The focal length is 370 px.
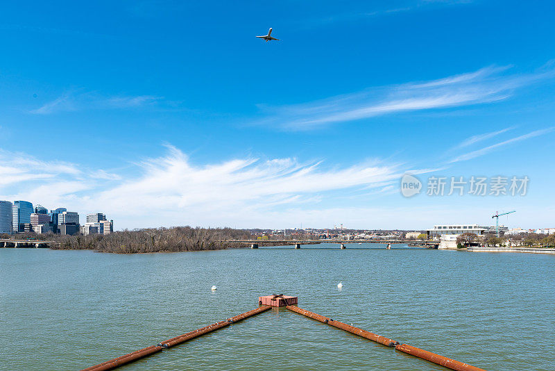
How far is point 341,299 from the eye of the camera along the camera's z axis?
52.8 m

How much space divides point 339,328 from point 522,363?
1506 cm

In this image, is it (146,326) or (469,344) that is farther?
(146,326)

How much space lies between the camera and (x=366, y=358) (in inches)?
1121

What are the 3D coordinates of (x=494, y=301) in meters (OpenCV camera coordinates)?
(29.93, 16.04, 50.53)

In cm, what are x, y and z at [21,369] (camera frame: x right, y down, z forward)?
(-1879, 1345, 2683)

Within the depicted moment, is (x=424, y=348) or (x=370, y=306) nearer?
(x=424, y=348)

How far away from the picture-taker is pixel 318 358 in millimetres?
28562

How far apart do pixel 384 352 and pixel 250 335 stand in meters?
12.3

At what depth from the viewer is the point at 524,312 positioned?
4453 cm

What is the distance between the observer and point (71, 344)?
105 feet

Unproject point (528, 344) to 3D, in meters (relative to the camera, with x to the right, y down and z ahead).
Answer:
(22.24, 14.02, 32.38)

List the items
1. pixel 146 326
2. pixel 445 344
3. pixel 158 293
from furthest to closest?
1. pixel 158 293
2. pixel 146 326
3. pixel 445 344

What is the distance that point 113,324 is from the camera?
38.5 m

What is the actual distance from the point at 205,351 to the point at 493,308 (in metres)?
36.7

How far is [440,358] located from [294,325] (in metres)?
15.4

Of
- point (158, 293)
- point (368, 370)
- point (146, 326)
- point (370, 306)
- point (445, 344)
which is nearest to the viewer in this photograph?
point (368, 370)

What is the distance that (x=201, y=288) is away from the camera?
6334 cm

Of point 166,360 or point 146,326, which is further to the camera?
point 146,326

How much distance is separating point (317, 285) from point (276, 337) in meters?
33.9

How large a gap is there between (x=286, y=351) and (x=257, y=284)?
127ft

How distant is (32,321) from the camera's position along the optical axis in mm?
40250

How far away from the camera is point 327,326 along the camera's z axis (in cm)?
3747
